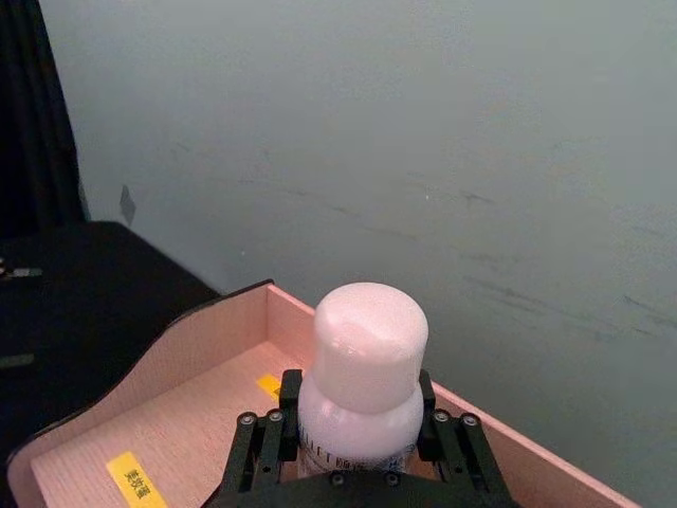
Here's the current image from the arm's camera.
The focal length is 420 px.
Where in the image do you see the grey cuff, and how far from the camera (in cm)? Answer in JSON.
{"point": null, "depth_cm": null}
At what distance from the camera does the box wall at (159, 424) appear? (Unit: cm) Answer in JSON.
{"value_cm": 26.5}
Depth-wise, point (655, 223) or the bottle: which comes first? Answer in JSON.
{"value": "bottle"}
